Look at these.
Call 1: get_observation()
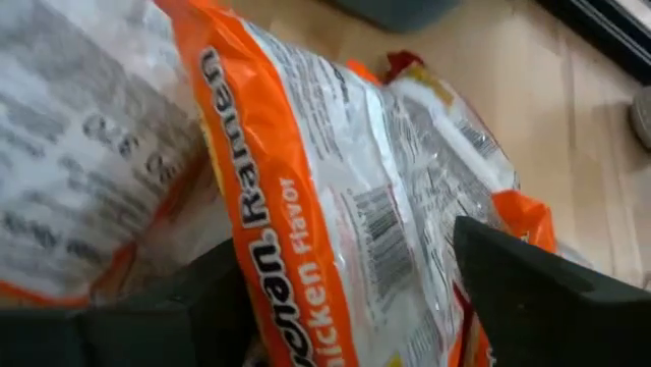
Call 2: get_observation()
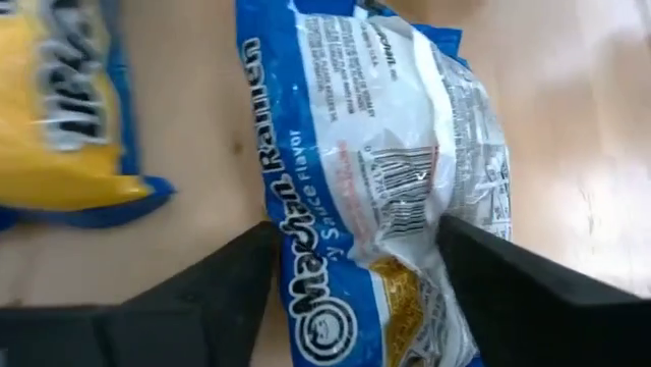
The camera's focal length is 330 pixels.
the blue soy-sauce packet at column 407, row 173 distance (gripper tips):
0.030 m.
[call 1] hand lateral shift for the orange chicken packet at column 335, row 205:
Left: 0.008 m.
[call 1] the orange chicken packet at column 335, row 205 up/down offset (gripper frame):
Up: 0.025 m.
